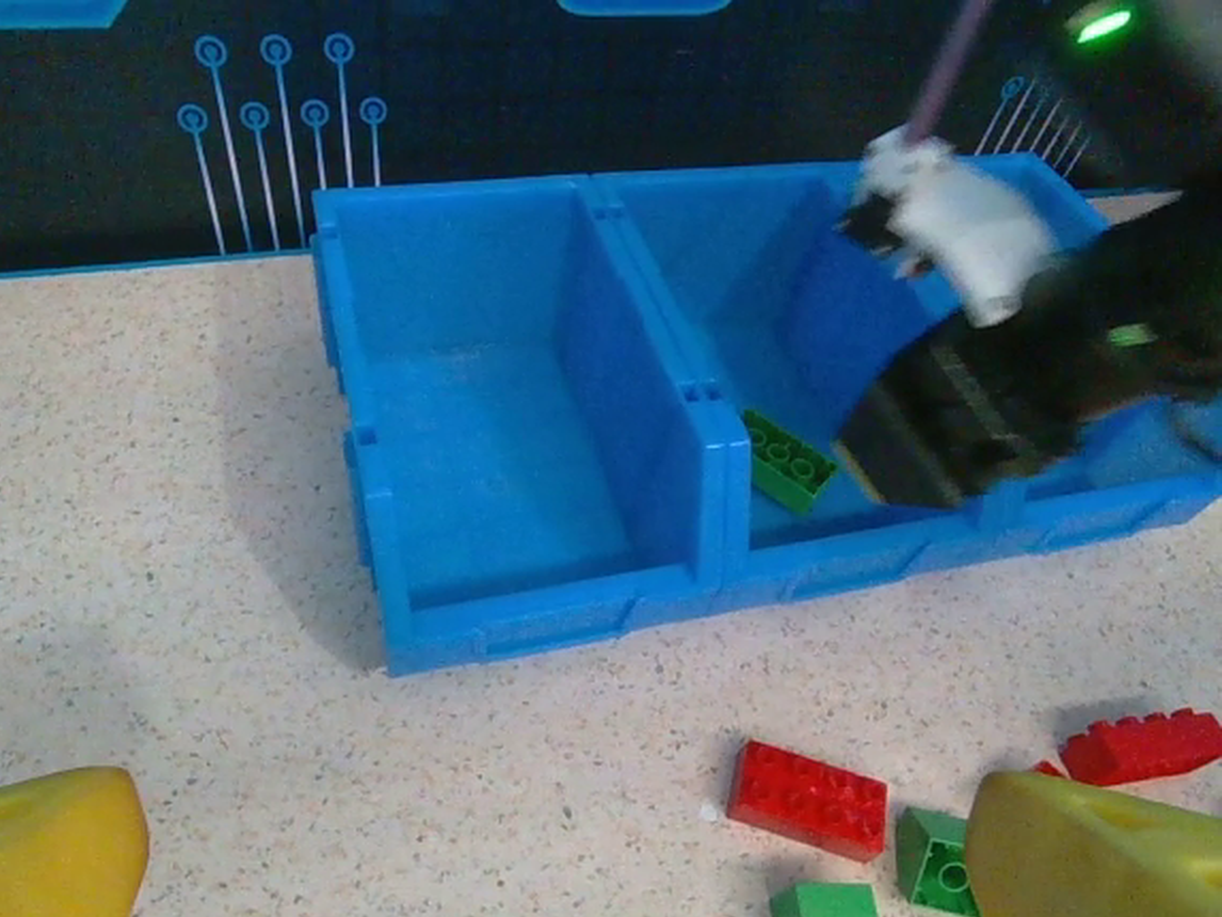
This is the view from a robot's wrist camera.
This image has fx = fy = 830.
Prompt: From this photo, how wide is the red lego at pixel x=788, y=794?
Response: ~3 centimeters.

Prompt: How long would the red lego at pixel x=788, y=794 be if I held it up to a ruler?
Response: ~6 centimeters.

Prompt: How far does the camera sit from the green brick at pixel x=930, y=837?
Response: ~35 centimeters.

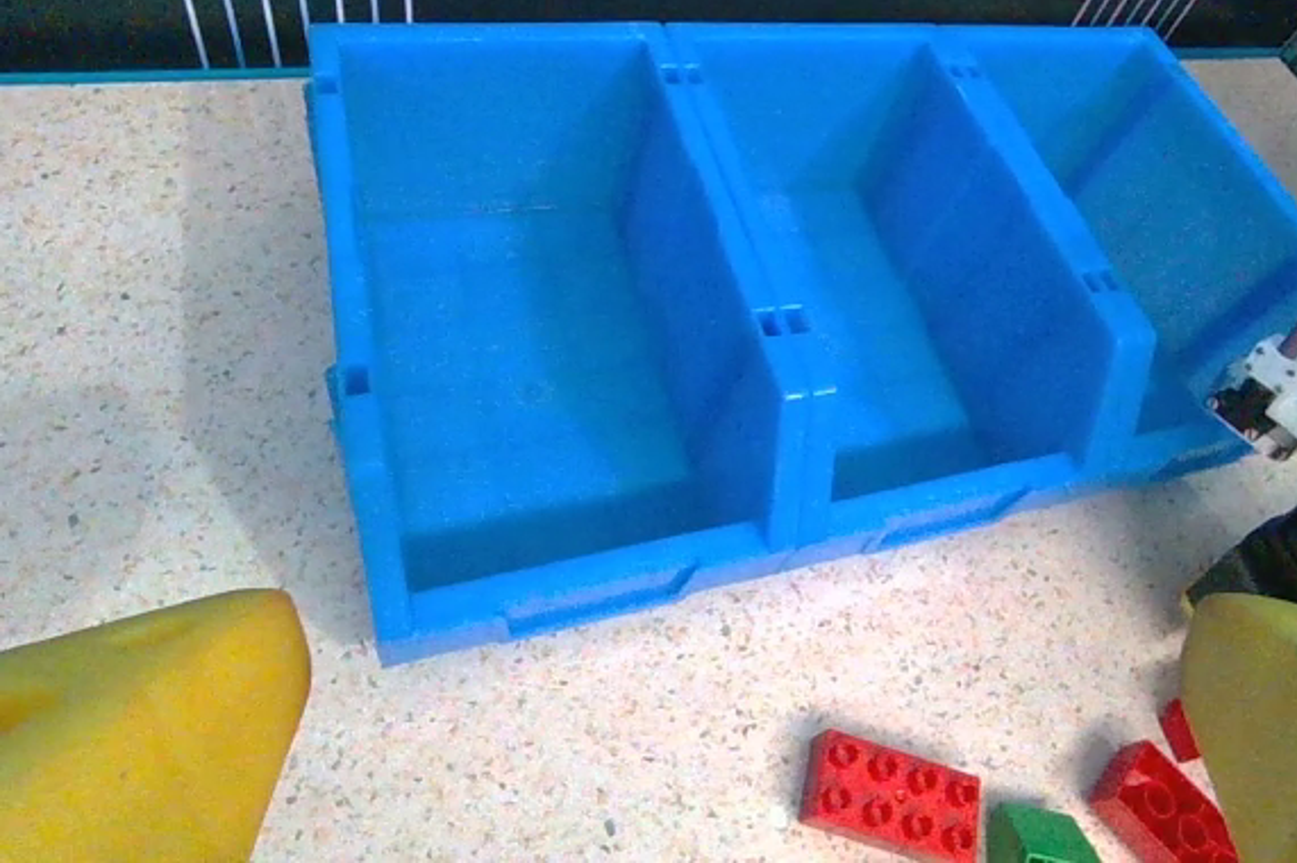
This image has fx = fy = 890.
Prompt: From this photo, how wide is the blue tray at pixel x=709, y=305?
Response: ~25 centimeters.

Prompt: How far does the camera sit from the green brick?
Response: ~33 centimeters.

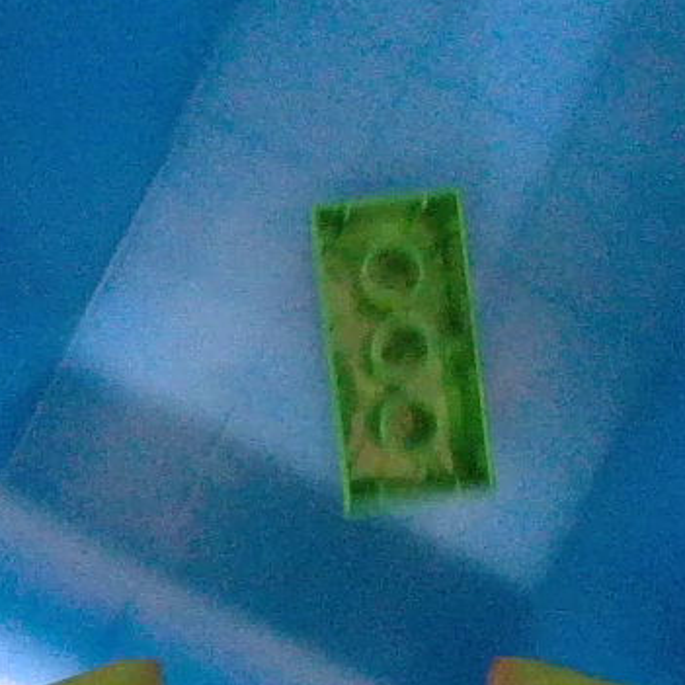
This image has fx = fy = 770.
Prompt: From this photo, how wide is the green lego?
Response: ~3 centimeters.

Prompt: How far does the camera sit from the green lego?
Response: ~16 centimeters.

